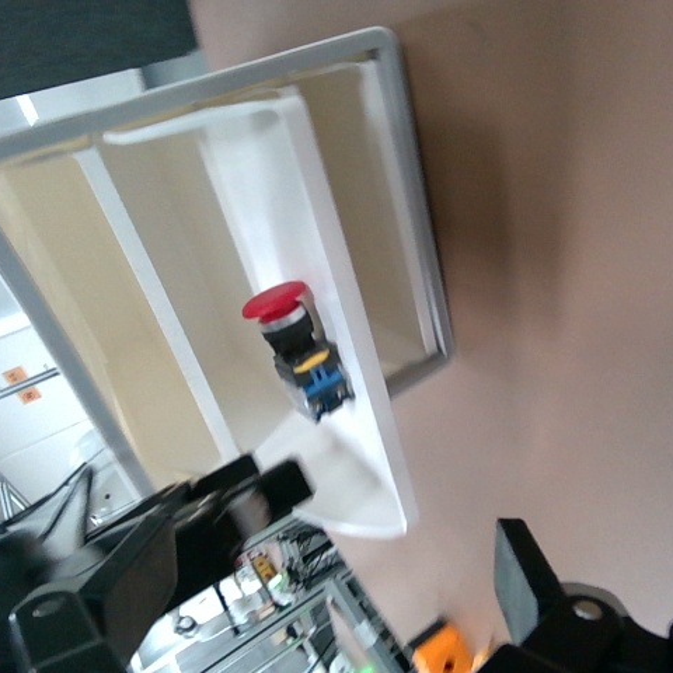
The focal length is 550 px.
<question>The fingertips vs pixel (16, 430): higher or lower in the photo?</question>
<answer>lower</answer>
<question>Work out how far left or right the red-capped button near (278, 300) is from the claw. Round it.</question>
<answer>left by 0.04 metres</answer>
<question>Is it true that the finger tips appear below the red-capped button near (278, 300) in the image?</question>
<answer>yes</answer>
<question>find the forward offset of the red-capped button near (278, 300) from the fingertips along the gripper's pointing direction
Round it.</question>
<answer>0.15 metres</answer>
